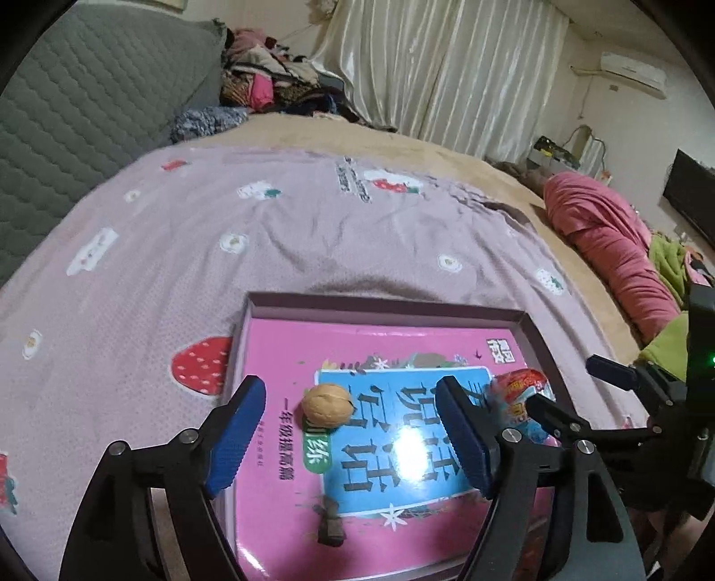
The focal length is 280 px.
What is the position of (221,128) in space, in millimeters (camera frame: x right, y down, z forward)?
(-460, -624, 744)

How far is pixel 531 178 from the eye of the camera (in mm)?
1133

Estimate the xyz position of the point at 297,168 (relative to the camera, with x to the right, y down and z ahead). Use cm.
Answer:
(-10.7, -26.7, 48.3)

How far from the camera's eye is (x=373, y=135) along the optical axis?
99.3cm

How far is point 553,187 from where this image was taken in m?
0.667

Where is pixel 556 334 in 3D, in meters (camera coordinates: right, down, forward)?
(0.278, 0.040, 0.302)

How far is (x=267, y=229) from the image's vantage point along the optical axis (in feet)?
1.034

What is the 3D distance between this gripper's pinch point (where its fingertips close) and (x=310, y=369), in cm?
8.9

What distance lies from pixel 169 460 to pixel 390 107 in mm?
2499

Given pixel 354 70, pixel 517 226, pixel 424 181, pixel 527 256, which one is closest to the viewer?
pixel 527 256

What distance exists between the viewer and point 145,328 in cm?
19.2

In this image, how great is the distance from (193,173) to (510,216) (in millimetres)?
682

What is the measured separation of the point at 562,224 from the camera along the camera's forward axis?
0.632m

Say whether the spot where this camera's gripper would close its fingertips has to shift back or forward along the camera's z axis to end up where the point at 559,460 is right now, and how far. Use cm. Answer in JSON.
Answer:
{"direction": "back", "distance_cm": 7.1}

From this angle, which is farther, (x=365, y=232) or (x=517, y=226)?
(x=517, y=226)

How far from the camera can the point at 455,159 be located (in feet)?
3.331

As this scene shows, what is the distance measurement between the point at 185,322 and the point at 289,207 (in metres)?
0.224

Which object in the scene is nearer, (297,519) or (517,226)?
(297,519)

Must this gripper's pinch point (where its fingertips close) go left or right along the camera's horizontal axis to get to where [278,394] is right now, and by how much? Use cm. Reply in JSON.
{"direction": "left", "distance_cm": 5.5}

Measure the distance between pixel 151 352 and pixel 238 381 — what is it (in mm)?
85

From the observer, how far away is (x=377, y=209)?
0.412 meters

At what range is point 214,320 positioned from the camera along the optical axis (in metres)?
0.220

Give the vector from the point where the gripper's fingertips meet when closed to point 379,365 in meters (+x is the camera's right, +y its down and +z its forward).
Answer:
(0.022, 0.015, 0.097)

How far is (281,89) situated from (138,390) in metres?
1.628

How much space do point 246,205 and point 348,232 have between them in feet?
0.492

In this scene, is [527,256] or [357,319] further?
[527,256]

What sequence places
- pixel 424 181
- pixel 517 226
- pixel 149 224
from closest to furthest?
1. pixel 149 224
2. pixel 517 226
3. pixel 424 181
